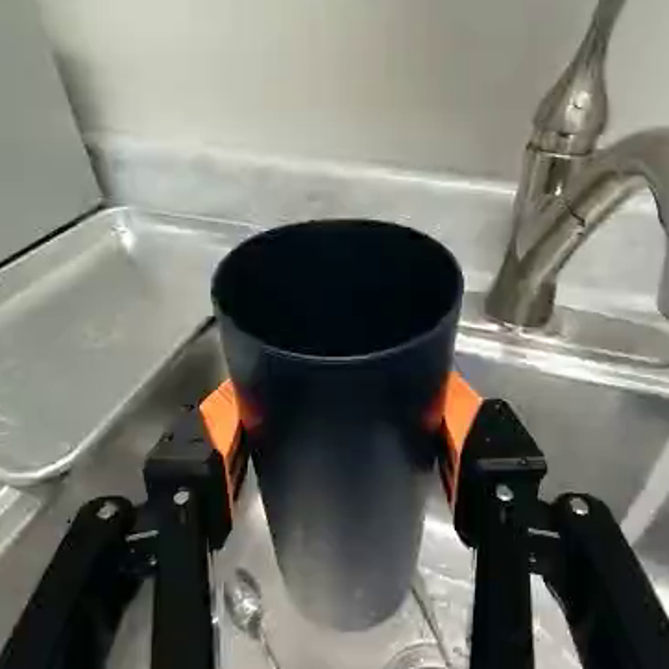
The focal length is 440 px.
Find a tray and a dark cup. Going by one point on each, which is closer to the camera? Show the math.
Tray: at (12, 377), depth ≈ 34.2 cm
Dark cup: at (335, 313), depth ≈ 18.9 cm
Depths: 18.9 < 34.2
Answer: dark cup
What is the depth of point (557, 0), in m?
0.34
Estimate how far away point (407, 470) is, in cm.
14.8
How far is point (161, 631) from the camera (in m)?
0.09
